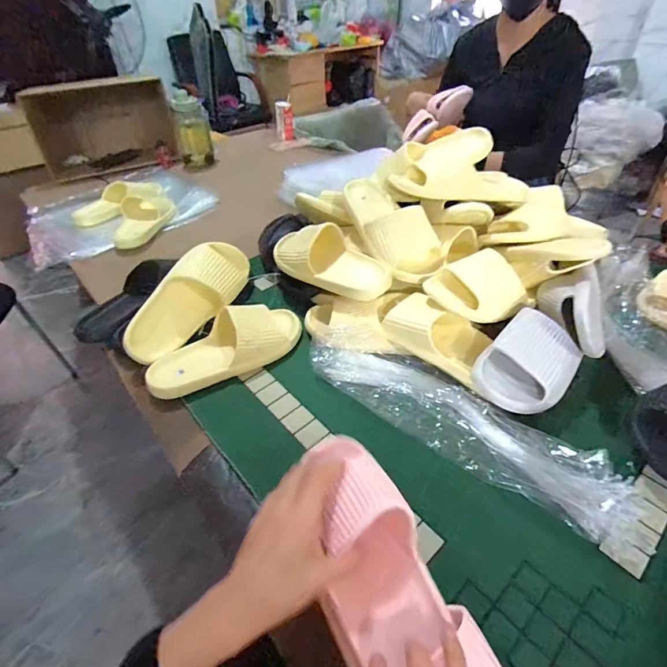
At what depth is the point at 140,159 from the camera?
1306 mm

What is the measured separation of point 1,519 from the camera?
1.064 metres

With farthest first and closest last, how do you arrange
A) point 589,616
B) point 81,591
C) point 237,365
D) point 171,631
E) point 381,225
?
1. point 81,591
2. point 381,225
3. point 237,365
4. point 589,616
5. point 171,631

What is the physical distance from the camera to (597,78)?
2.161m

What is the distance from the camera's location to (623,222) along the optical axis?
7.448 feet

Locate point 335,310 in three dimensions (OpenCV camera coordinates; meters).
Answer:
(0.003, -0.039, 0.641)

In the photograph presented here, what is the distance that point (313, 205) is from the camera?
73.2 centimetres

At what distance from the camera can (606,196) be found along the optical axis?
221.6 cm

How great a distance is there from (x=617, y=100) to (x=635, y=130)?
222 mm

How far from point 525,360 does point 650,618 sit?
28.3cm

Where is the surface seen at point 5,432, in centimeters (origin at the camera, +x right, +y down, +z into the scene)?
(-104.9, 31.5, 124.7)

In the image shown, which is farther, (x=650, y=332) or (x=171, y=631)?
(x=650, y=332)

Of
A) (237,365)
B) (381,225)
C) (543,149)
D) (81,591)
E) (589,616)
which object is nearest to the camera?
(589,616)

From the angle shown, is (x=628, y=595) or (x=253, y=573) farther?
(x=628, y=595)

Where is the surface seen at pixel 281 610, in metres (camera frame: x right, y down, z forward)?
(-0.041, 0.220, 0.311)

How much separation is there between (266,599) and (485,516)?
0.250 m

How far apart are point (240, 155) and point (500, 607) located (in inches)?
55.46

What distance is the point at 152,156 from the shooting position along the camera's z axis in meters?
1.316

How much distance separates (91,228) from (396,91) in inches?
80.58

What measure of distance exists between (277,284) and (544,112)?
0.937 metres

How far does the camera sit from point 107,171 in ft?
4.023

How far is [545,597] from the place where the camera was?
0.378 m
